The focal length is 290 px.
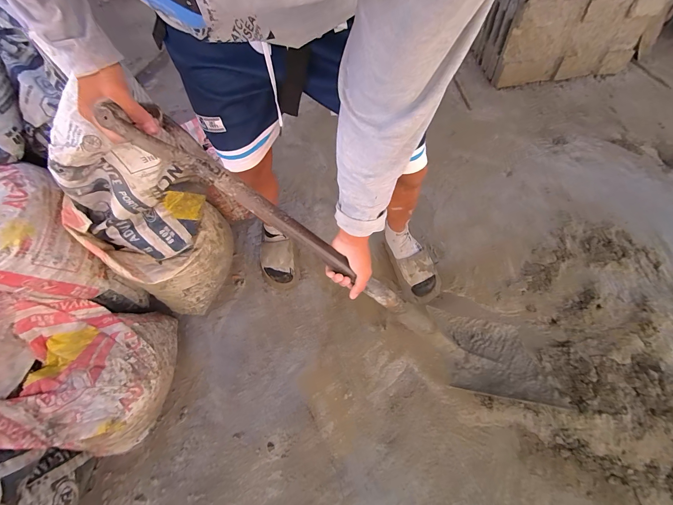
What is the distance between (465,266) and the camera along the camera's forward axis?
1.04 metres

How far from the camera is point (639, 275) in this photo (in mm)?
969

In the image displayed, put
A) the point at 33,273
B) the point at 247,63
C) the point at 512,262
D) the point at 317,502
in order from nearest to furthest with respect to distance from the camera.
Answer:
the point at 247,63
the point at 33,273
the point at 317,502
the point at 512,262

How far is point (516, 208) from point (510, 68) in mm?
736

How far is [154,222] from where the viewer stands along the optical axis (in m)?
0.74

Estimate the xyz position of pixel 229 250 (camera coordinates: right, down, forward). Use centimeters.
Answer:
(-33.8, -0.5, 92.3)

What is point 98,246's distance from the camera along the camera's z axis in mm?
702

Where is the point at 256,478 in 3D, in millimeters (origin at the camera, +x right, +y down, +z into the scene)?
(-219, 615, 799)

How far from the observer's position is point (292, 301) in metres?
0.98

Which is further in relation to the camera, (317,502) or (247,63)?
(317,502)

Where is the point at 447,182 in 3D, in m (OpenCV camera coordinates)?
(0.450, -0.283, 1.185)

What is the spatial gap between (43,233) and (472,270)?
3.897 ft

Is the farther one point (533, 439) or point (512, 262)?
point (512, 262)

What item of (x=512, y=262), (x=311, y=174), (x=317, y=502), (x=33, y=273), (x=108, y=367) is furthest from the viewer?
(x=311, y=174)

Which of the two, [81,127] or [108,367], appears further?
[108,367]

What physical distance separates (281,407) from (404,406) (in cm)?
36.6

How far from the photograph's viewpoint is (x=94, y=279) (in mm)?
741

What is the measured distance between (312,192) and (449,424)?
3.004 feet

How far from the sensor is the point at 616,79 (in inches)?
58.68

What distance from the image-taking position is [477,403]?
878mm

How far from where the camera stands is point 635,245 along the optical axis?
102.7cm

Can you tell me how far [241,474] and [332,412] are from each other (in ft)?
0.95

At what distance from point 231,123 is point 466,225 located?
2.950 feet
